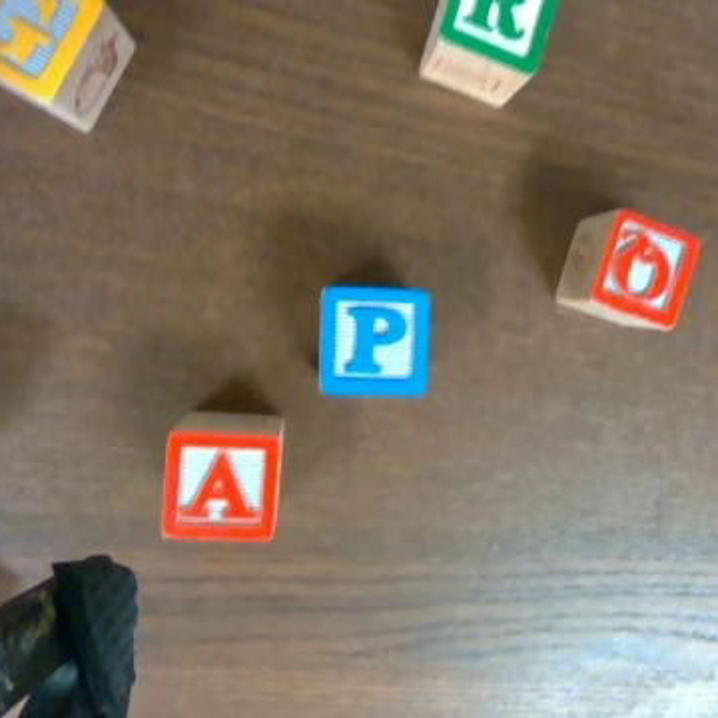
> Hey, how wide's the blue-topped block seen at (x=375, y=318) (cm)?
I'd estimate 3.1 centimetres.
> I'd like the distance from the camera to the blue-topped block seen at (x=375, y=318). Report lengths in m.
The depth is 0.185 metres.
